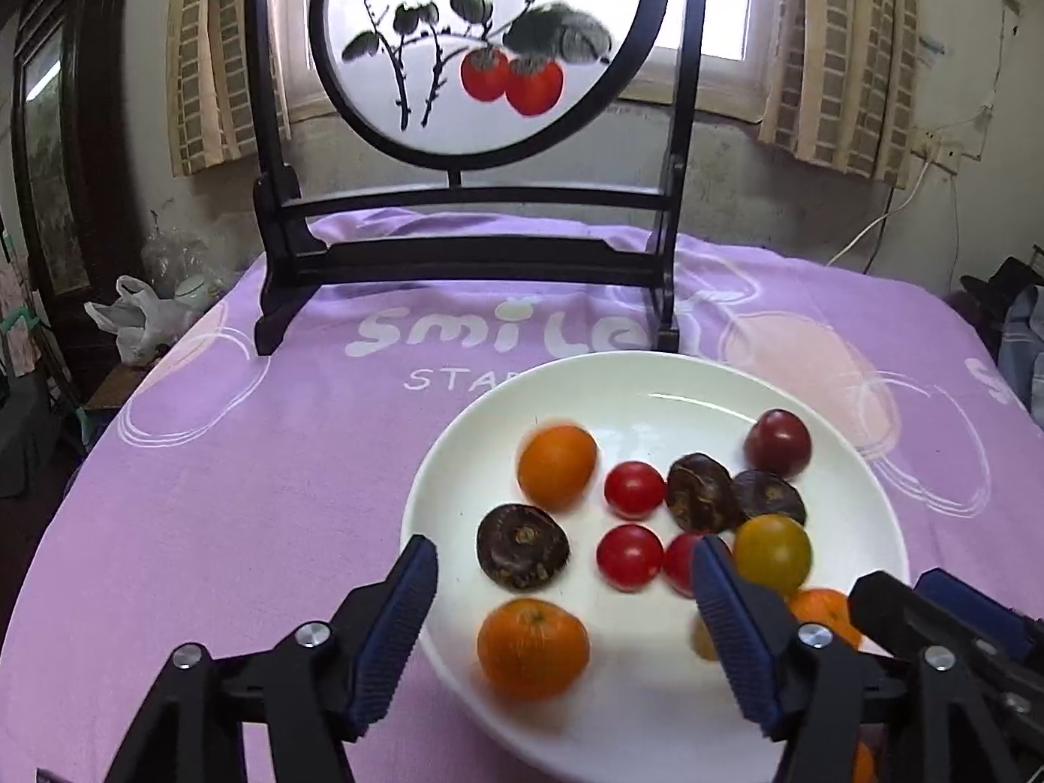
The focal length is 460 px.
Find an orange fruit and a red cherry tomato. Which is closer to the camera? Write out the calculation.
Orange fruit: pixel (534, 647), depth ≈ 15.3 cm
Red cherry tomato: pixel (630, 549), depth ≈ 19.4 cm
Compare the depths: 15.3 < 19.4
Closer to the camera: orange fruit
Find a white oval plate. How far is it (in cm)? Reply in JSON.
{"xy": [651, 724], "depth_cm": 16.1}
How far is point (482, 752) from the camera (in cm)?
15.5
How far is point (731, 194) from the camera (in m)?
0.865
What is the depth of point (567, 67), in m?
0.228
